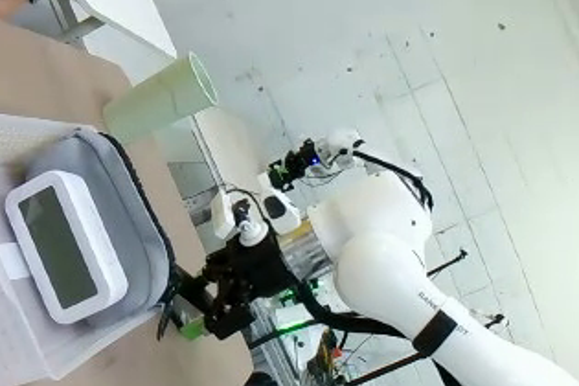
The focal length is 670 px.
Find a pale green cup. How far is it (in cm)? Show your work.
Pixel: (164, 96)
Edges: (145, 80), (167, 127)
Apparent span = sqrt((167 - 145)^2 + (127 - 80)^2) = 52 px
True span ≈ 7.7 cm
Distance = focal length * true span / apparent span = 670 * 7.7 / 52 = 99.2 cm
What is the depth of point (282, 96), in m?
3.469
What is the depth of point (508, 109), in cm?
319.1
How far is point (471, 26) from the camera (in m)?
3.150
